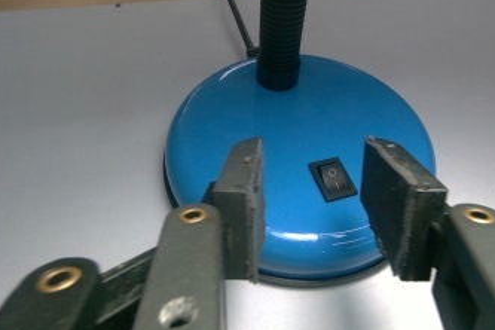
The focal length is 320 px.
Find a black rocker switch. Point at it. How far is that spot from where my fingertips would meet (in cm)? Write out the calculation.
Where the fingertips would meet: at (309, 164), depth ≈ 11.2 cm
Black rocker switch: at (333, 182), depth ≈ 14.3 cm
Forward = object depth - fingertip depth = 14.3 - 11.2 = 3.1 cm
Right of the fingertips ≈ 1.3 cm
Down from the fingertips ≈ 0.8 cm
Total distance = √(forward² + right² + down²) = √(3.1² + 1.3² + 0.8²) = 3.5 cm
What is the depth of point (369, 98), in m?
0.182
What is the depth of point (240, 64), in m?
0.193
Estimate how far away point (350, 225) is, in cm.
13.4
